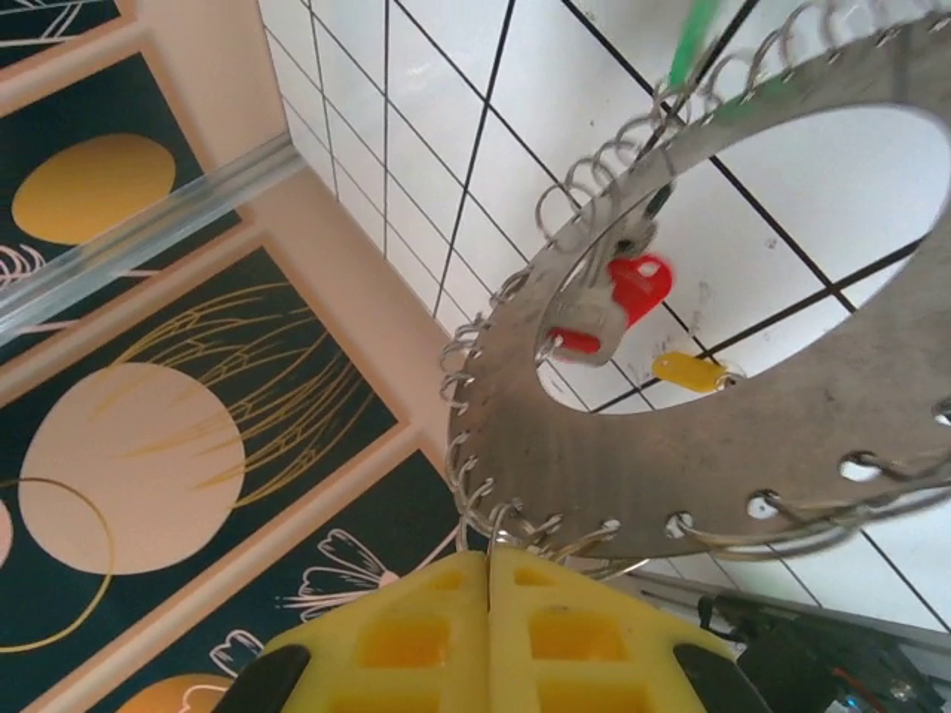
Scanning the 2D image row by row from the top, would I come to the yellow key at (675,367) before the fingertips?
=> Yes.
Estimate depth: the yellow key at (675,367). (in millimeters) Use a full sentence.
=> Measured from the camera, the yellow key at (675,367) is 351 mm away.
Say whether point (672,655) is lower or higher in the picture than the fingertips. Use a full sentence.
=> Point (672,655) is lower in the picture.
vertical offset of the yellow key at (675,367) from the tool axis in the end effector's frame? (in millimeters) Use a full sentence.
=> The TCP, moving up or down in the gripper frame to center on the yellow key at (675,367), needs to go 87 mm down.
